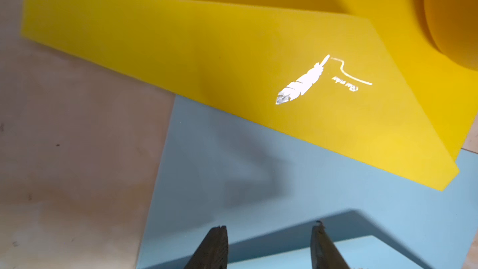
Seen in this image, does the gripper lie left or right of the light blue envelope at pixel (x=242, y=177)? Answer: right
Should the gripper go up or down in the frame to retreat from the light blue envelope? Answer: down
